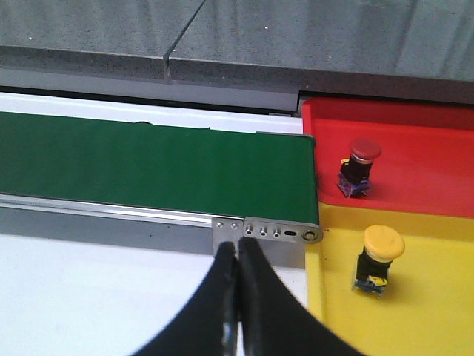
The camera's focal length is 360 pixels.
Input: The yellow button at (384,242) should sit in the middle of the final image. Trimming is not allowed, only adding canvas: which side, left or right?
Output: right
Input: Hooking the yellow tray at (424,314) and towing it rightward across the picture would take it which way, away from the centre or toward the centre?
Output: away from the centre
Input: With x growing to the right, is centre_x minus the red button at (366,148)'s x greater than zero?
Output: no
